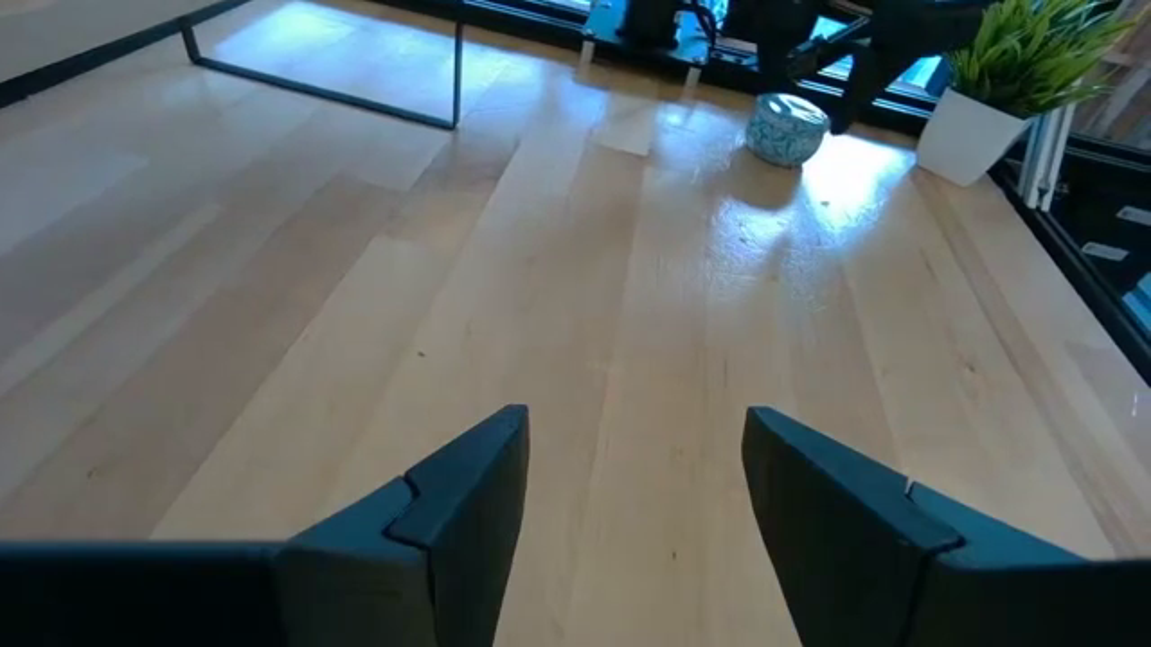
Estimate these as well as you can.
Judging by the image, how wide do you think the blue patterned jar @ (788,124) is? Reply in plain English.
That'd be about 6 cm.

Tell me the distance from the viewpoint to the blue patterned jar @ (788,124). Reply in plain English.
The blue patterned jar @ (788,124) sits about 46 cm away.

